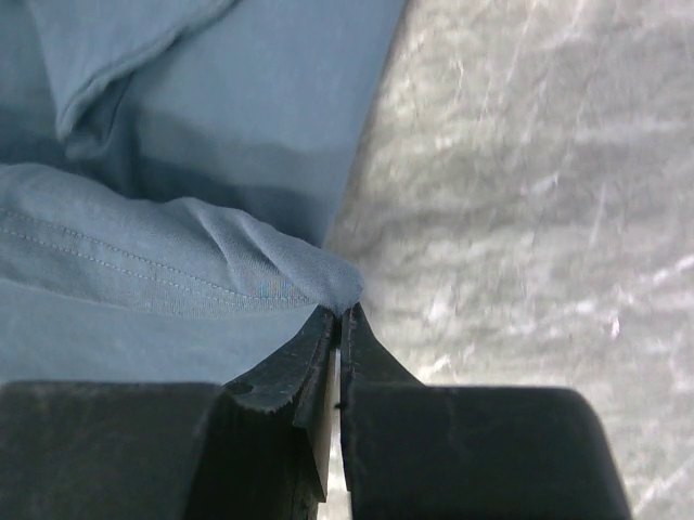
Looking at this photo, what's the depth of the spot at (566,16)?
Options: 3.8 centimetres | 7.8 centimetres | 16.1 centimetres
16.1 centimetres
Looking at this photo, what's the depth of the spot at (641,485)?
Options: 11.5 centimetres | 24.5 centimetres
24.5 centimetres
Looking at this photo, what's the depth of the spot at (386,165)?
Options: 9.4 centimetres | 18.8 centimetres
18.8 centimetres
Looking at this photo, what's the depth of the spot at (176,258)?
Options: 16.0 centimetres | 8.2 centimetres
16.0 centimetres
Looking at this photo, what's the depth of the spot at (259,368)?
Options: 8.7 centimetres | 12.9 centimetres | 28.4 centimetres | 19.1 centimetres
8.7 centimetres
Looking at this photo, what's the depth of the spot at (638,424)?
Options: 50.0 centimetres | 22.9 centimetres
22.9 centimetres
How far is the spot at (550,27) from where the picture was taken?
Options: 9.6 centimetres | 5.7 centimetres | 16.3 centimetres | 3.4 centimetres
16.3 centimetres
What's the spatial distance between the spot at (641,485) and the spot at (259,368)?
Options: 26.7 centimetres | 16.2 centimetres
26.7 centimetres
